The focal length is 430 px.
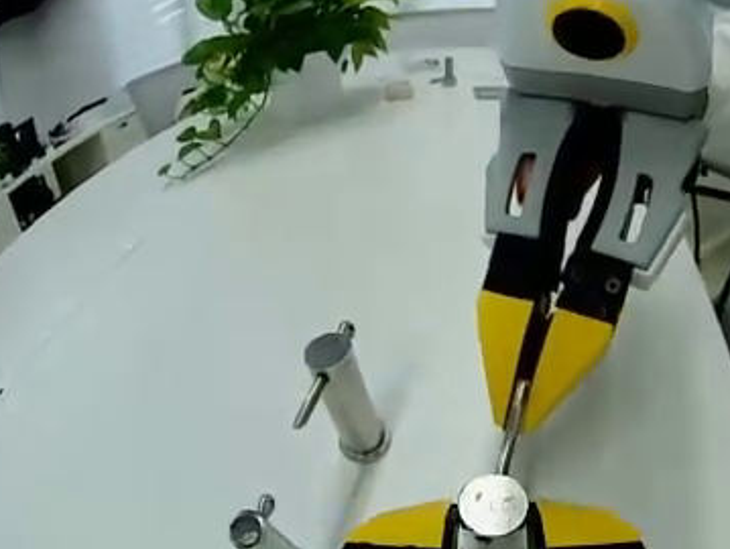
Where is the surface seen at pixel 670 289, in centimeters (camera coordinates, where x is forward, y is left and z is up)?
(24.0, -20.6, -0.7)

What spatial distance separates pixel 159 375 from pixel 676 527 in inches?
12.43

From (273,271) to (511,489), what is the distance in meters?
0.28

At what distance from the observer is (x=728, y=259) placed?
4.246 ft

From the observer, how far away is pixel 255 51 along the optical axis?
2.104 ft

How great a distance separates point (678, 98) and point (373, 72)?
121.6 centimetres

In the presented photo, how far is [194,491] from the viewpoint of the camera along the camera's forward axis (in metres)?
0.19

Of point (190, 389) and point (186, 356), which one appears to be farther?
point (186, 356)

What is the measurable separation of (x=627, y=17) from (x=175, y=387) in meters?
0.30

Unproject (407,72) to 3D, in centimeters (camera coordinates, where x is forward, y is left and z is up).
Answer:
(111.0, -8.9, 56.5)

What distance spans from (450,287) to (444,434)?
0.12m

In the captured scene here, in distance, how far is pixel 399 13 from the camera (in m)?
2.09

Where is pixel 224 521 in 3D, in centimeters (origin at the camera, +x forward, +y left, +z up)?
(17.7, 7.6, -11.4)

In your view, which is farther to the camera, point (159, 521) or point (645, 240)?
point (159, 521)

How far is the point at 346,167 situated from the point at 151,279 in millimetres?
263

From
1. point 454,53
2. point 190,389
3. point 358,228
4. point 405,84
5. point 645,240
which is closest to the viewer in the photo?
point 645,240

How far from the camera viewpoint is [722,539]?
0.11 meters

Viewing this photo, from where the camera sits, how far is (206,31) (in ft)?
8.75

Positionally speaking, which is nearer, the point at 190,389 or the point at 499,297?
the point at 499,297

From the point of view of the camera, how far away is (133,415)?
0.808 ft

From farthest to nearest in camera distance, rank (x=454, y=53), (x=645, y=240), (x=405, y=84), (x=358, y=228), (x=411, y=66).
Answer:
(x=454, y=53)
(x=411, y=66)
(x=405, y=84)
(x=358, y=228)
(x=645, y=240)

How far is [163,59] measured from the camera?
115.75 inches

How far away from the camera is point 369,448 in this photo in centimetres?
18.9
